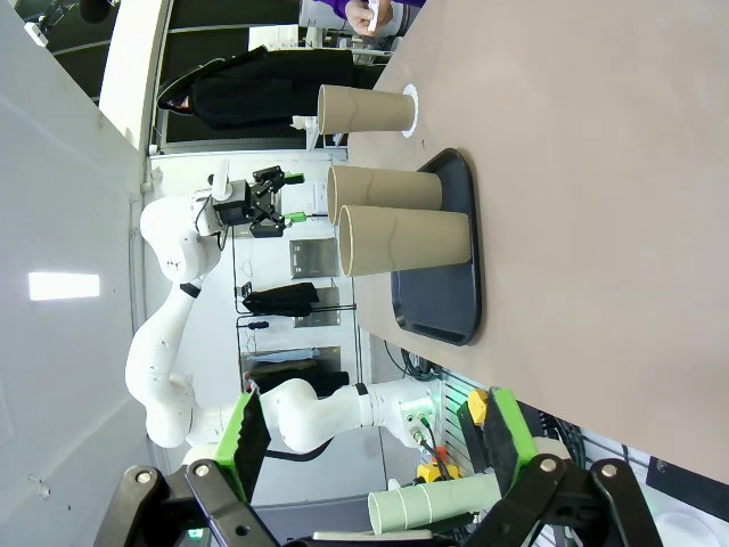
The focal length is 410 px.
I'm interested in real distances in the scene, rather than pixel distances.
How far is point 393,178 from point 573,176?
28.3 centimetres

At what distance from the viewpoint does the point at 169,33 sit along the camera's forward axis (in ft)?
12.246

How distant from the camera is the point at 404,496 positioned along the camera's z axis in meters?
0.664

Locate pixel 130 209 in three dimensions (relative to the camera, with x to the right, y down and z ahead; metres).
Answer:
(-2.357, -0.765, 3.596)

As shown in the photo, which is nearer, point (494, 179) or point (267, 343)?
point (494, 179)

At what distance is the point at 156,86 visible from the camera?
146.60 inches

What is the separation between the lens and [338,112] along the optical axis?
2.047ft

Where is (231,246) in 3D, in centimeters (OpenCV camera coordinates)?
(-140.7, -40.7, 413.4)

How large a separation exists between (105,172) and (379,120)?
3.218 m

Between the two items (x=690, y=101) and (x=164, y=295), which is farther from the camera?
(x=164, y=295)

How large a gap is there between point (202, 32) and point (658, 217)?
5079 millimetres

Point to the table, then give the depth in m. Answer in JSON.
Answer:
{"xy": [592, 170], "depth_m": 0.292}

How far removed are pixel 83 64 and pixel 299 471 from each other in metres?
5.347

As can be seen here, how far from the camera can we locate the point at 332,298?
432.0 cm

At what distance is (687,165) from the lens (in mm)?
201

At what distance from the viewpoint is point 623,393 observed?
270 mm

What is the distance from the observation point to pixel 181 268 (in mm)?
760
